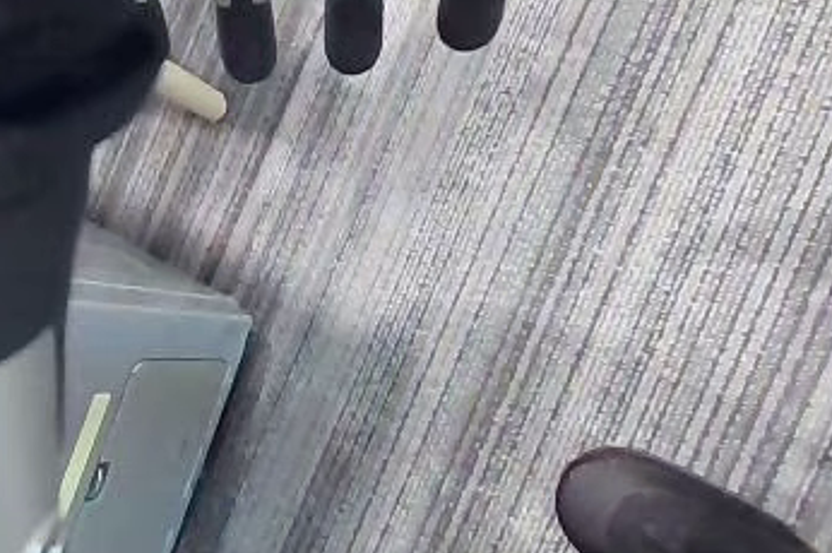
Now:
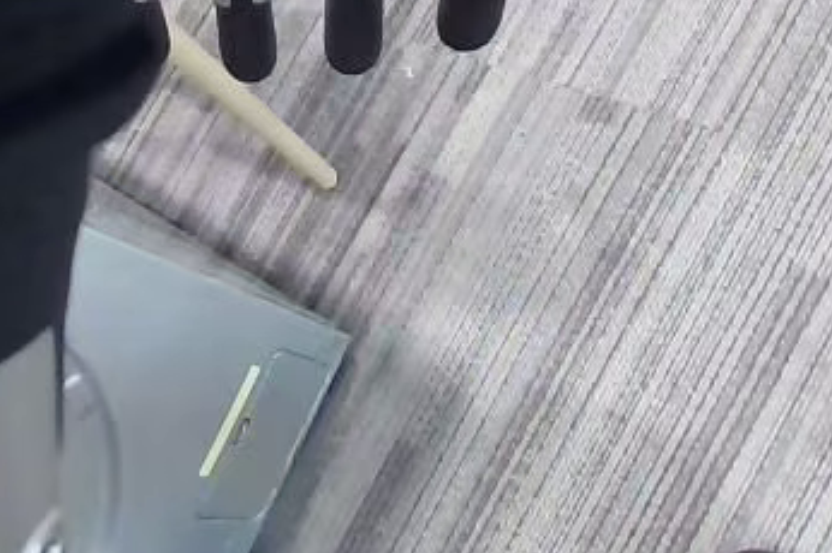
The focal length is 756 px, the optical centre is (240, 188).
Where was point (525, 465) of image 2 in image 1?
[493, 470]
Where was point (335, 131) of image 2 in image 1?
hidden
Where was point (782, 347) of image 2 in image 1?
out of view
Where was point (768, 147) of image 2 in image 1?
out of view
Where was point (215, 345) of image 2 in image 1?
hidden
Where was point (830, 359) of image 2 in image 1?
out of view
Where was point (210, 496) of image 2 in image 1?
out of view
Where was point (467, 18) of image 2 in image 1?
on the gripper
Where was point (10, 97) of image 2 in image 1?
on the gripper
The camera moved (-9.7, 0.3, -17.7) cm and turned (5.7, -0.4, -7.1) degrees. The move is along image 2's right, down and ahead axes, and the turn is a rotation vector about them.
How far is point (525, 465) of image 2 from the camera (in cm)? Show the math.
In image 1: (493, 470)
Lens distortion: small
Without the rotation = (493, 470) rotated by (-5.7, 0.4, 7.1) degrees = (467, 591)
Disparity in y = 591 − 465 = 126 px
Pixels from centre = 591 − 188 = 403 px
Depth = (focal length × move down − pixels from centre × move ahead) ÷ disparity = (756 × 0.3 − 403 × (-17.7)) ÷ 126 = (226.8 − (-7133.1)) ÷ 126 = 7359.9 ÷ 126 = 58.4 cm
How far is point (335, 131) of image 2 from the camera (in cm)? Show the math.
In image 1: hidden, so can't triangulate
Estimated depth ≈ 78.1 cm
